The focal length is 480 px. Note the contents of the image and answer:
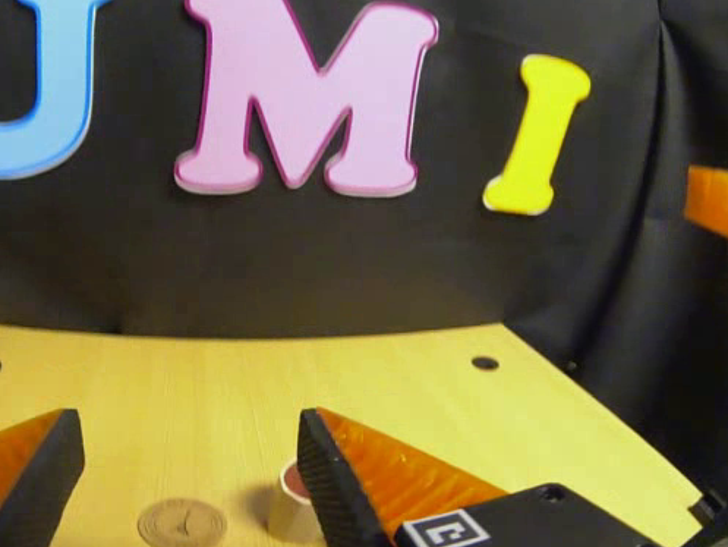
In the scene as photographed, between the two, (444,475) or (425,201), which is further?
(425,201)

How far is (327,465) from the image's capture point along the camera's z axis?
12.5 centimetres

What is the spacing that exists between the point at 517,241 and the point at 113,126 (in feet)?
2.344

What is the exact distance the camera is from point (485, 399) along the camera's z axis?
73.3cm

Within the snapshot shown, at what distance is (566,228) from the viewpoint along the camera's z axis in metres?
0.898

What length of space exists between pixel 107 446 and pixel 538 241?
813 millimetres

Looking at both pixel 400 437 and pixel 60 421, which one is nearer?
pixel 60 421

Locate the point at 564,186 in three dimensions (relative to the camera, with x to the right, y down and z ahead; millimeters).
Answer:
(398, -164, 837)

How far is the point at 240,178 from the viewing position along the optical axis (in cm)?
58.6

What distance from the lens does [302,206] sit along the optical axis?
0.647 metres

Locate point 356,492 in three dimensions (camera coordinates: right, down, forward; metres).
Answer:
(0.003, 0.062, 0.108)

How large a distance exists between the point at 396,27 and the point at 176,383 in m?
0.646

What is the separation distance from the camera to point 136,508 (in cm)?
40.6

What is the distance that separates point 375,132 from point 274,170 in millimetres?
155

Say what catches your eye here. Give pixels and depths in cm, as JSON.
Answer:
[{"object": "round brown coaster", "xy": [182, 525], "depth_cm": 40.4}, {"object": "wooden desktop", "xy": [214, 386], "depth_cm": 64.3}, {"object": "small white cup", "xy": [287, 508], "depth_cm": 38.7}]

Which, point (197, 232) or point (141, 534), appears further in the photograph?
point (197, 232)

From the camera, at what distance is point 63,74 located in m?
0.418

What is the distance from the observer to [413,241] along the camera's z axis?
2.482 ft
